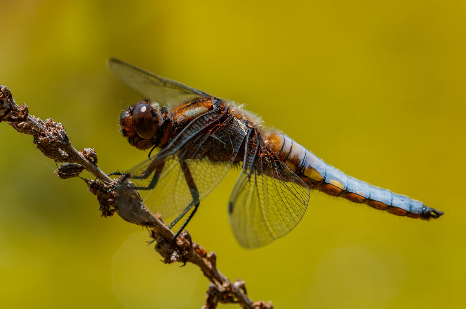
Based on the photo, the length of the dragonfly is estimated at 0.041 metres.
